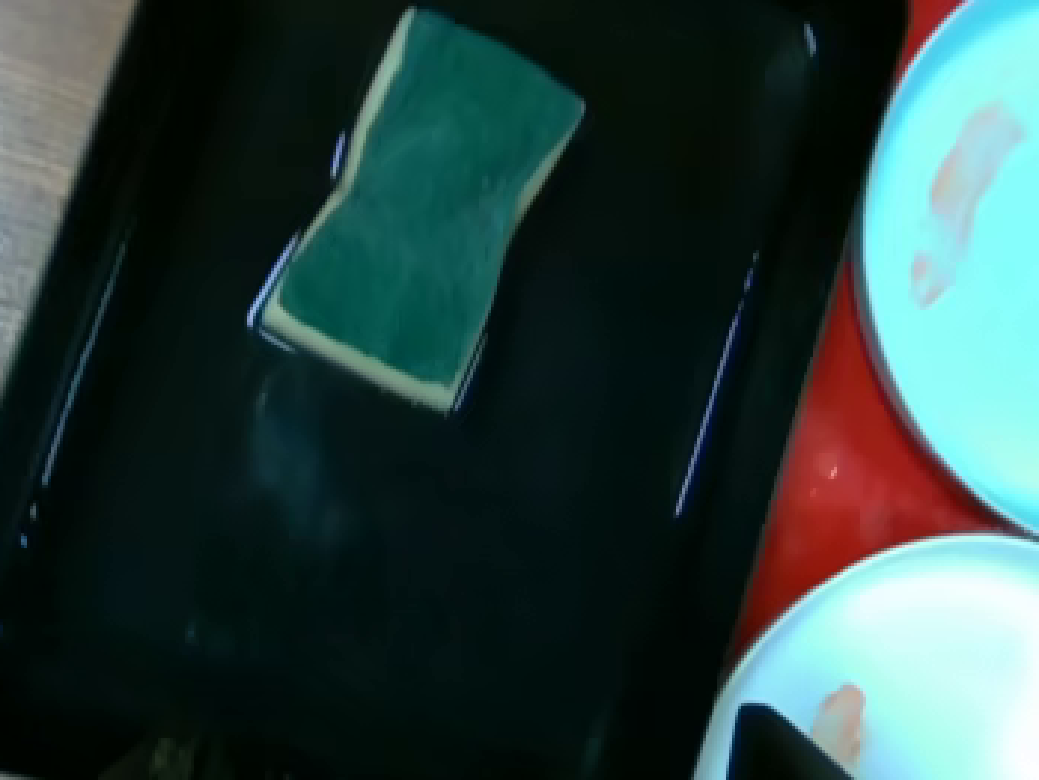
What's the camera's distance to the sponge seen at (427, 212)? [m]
0.242
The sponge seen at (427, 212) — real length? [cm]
9.2
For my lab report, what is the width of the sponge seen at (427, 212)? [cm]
4.7
